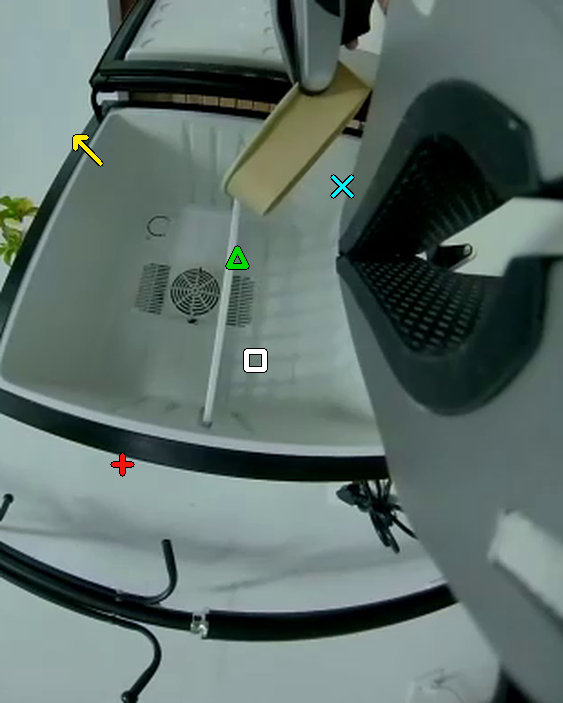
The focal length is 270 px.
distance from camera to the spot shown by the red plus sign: 57.2 cm
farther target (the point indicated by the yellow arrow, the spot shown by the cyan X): the point indicated by the yellow arrow
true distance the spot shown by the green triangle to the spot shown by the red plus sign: 52.6 cm
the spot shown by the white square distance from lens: 44.5 cm
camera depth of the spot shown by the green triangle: 45.8 cm
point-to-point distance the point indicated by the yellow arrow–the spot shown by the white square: 92.9 cm
